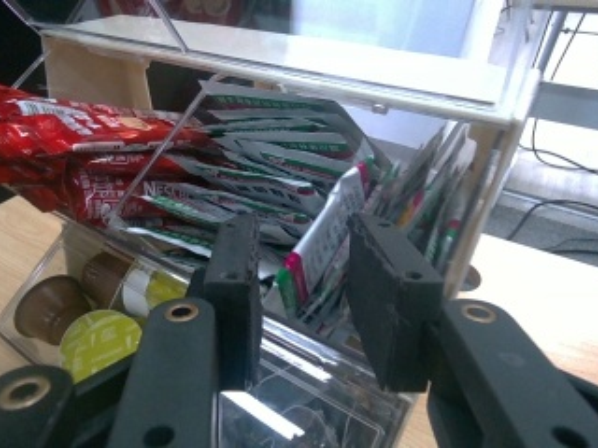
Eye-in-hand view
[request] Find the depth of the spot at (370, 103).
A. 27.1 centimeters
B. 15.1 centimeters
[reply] B
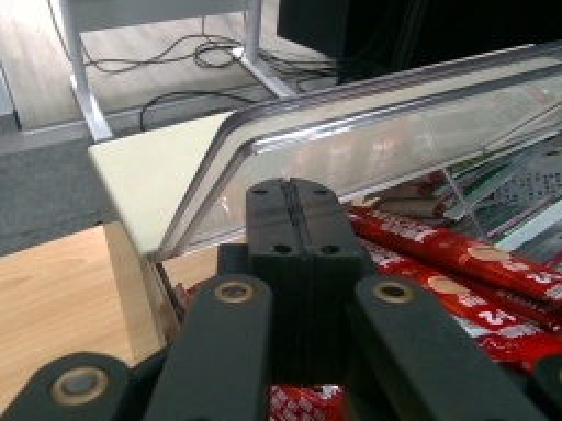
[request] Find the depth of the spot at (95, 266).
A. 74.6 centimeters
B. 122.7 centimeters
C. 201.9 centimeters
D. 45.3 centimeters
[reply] D
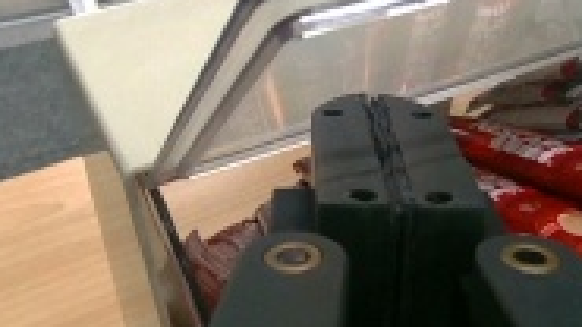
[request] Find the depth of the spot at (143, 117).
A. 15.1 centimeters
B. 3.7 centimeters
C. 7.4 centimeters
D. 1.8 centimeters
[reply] A
